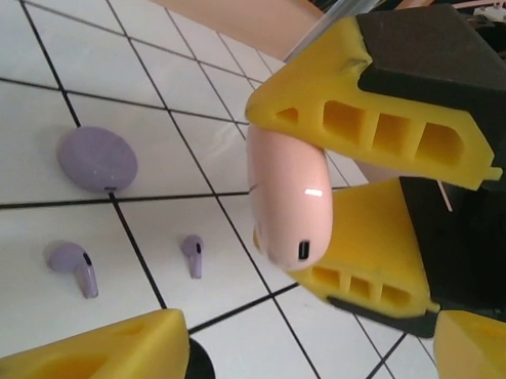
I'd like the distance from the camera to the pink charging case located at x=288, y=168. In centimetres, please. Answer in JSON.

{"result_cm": 10.4}

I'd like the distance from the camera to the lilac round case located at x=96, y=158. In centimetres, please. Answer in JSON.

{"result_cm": 25.8}

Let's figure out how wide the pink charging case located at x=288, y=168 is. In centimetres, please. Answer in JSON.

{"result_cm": 2.2}

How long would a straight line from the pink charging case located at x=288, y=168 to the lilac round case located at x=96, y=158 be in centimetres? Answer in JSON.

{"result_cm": 20.1}

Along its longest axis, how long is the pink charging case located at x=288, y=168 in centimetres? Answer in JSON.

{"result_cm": 3.7}

